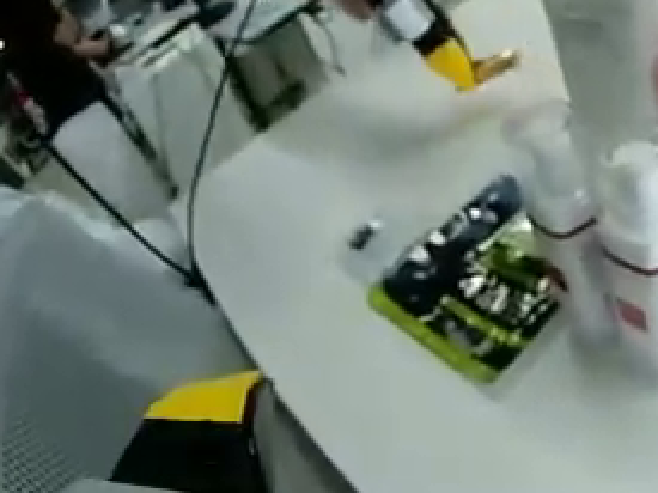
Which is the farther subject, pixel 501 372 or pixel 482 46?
pixel 482 46

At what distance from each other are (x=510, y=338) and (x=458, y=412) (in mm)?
47

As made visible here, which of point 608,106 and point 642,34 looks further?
point 608,106

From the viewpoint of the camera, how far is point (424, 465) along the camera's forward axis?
221 millimetres

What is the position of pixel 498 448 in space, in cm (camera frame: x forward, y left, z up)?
(20.7, -6.8, -9.3)

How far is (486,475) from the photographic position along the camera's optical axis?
0.659 ft

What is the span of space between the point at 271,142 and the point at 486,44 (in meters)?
0.29

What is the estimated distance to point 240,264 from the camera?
1.437 ft

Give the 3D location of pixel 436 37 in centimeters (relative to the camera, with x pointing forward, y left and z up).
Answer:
(35.8, -7.7, 16.1)

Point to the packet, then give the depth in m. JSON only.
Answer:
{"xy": [474, 271], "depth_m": 0.289}

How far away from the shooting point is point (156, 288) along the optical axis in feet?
1.29

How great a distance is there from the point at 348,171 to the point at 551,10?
31.5 cm

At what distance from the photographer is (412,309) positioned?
29.4 cm

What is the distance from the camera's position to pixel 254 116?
1.78 m

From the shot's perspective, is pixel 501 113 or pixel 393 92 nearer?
pixel 501 113

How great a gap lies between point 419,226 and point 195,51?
63.89 inches

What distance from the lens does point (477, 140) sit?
15.77 inches

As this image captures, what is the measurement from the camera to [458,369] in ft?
0.81

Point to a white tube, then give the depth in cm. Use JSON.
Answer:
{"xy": [594, 13], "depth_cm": 14.1}
